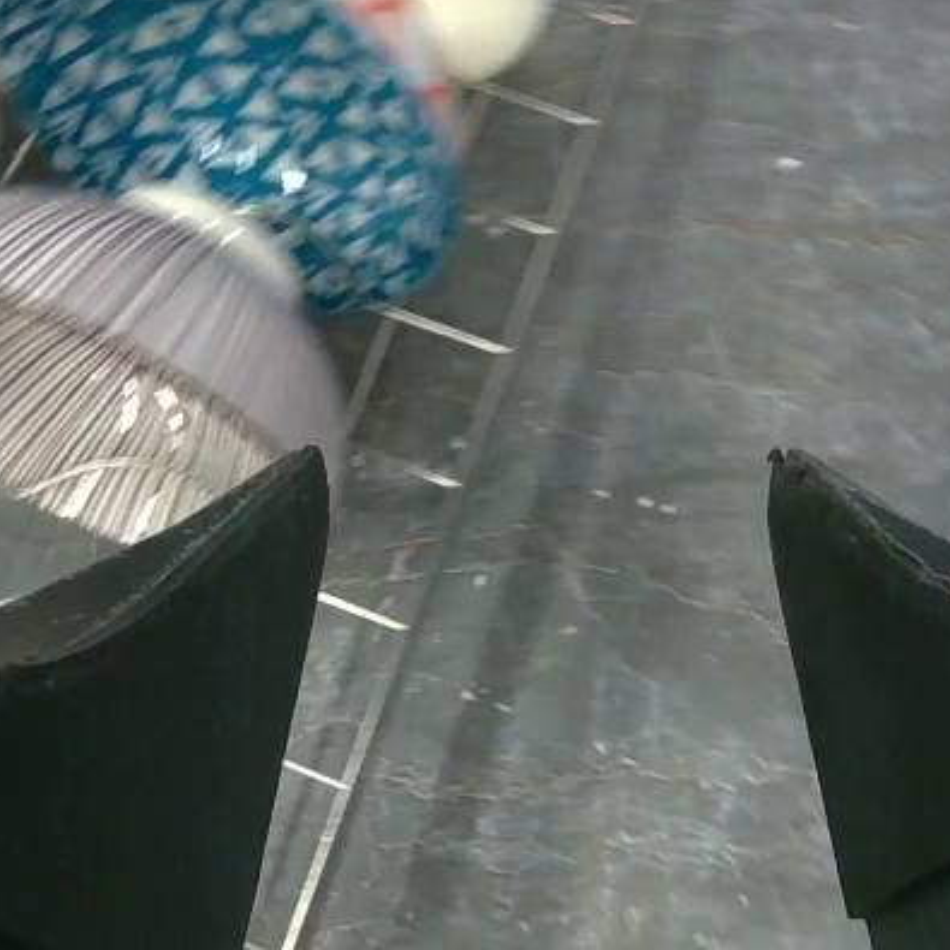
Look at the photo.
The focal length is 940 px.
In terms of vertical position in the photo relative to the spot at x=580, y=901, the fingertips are further up.
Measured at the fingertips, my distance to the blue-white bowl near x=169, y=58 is 176 mm.
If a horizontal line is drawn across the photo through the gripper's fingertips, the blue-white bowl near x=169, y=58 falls above it.
